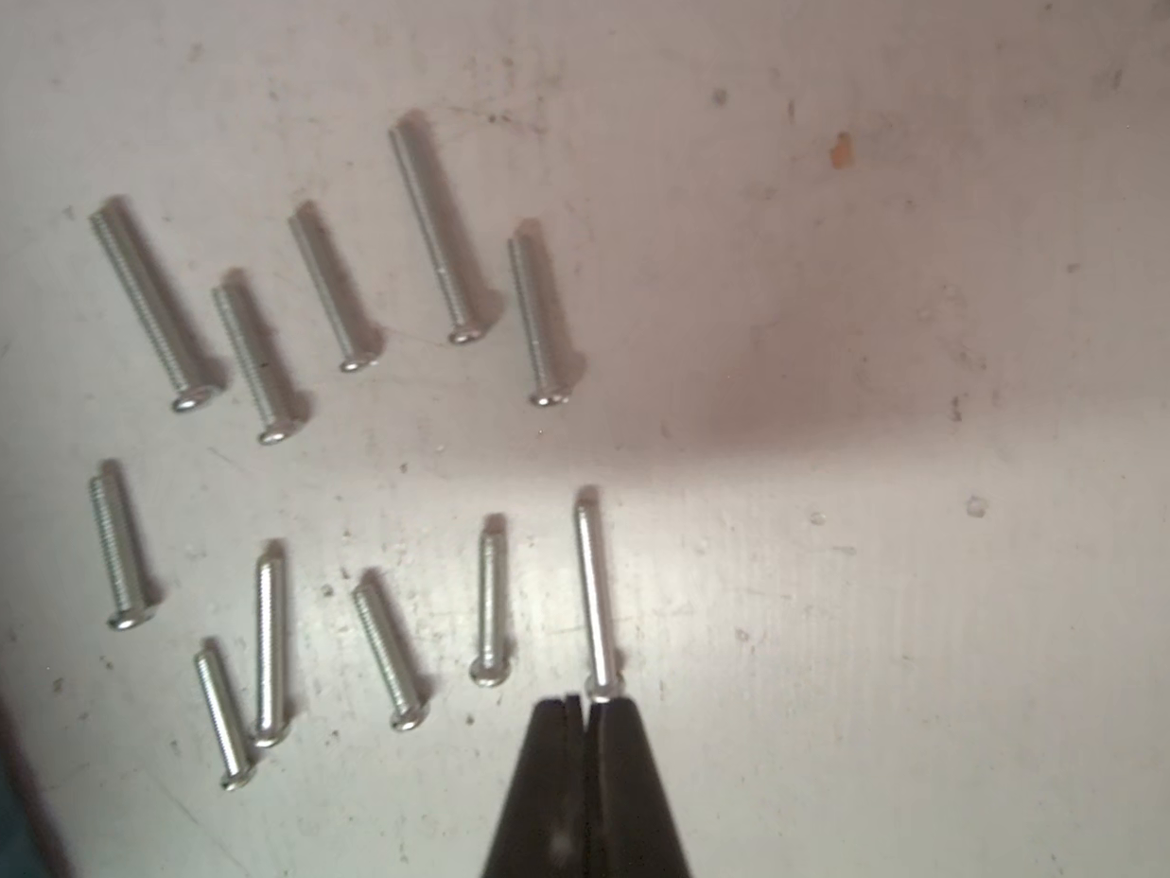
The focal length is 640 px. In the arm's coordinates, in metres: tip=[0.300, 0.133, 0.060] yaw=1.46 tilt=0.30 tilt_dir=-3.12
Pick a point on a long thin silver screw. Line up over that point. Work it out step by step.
Long thin silver screw: pixel (592, 593)
Going straight down, the gripper lands at: (618, 573)
Error right in the picture ≈ -0.006 m
Error up in the picture ≈ -0.004 m
Picture right, in the arm's axes = (cos(yaw), sin(yaw)) = (cos(1.46), sin(1.46)) = (0.111, 0.994)
Picture up, in the arm's axes = (-sin(yaw), cos(yaw)) = (-0.994, 0.111)
Move = error right * picture right + error up * picture up = -0.006 * (0.111, 0.994) + (-0.004) * (-0.994, 0.111) = (0.003, -0.006) m
New position = tip + move = (0.300, 0.133) + (0.003, -0.006) = (0.303, 0.127) m
Length of the move = sqrt(0.003^2 + (-0.006)^2) = 0.007 m
Already lined up (within 0.02 m)? 0.007 < 0.02, so yes
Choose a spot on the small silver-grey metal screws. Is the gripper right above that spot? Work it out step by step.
Small silver-grey metal screws: pixel (151, 305)
Going straight down, the gripper lands at: (618, 573)
Error right in the picture ≈ -0.100 m
Error up in the picture ≈ 0.055 m
Picture right, in the arm's axes = (cos(yaw), sin(yaw)) = (cos(1.46), sin(1.46)) = (0.111, 0.994)
Picture up, in the arm's axes = (-sin(yaw), cos(yaw)) = (-0.994, 0.111)
Move = error right * picture right + error up * picture up = -0.100 * (0.111, 0.994) + 0.055 * (-0.994, 0.111) = (-0.066, -0.093) m
New position = tip + move = (0.300, 0.133) + (-0.066, -0.093) = (0.234, 0.040) m
Length of the move = sqrt((-0.066)^2 + (-0.093)^2) = 0.114 m
Lined up (within 0.02 m)? 0.114 >= 0.02, so no
